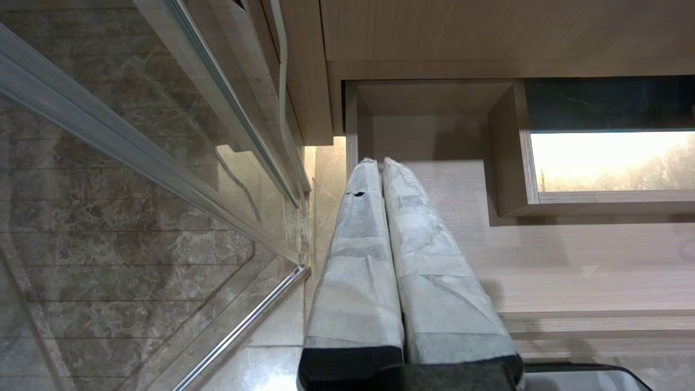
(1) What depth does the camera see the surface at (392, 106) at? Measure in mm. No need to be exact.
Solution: The camera is 707 millimeters from the surface at (392, 106).
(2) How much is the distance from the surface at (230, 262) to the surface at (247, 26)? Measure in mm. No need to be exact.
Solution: That's roughly 648 millimeters.
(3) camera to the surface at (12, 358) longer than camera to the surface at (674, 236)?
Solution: Yes
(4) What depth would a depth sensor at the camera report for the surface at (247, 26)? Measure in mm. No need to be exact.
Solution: 369 millimeters.
